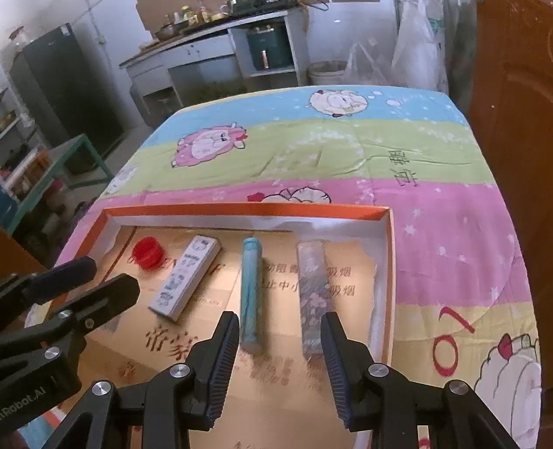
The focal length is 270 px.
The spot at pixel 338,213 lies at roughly 19.4 centimeters from the camera.
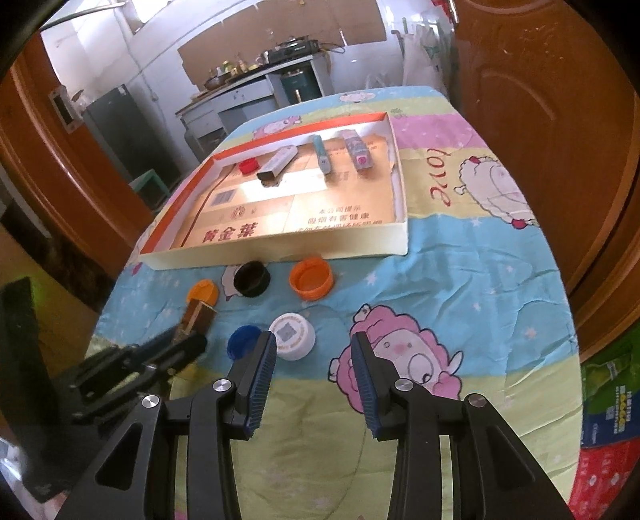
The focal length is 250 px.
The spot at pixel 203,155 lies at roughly 195.3 centimeters from the camera.
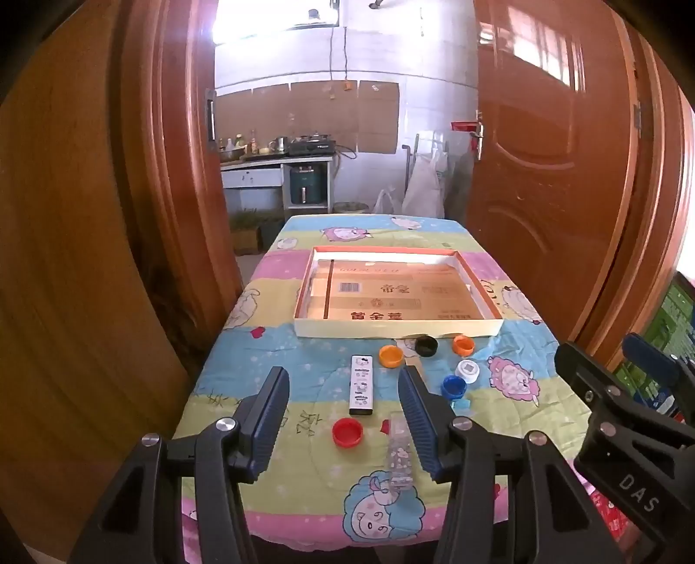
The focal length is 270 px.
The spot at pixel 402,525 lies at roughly 16.8 centimeters from the camera.
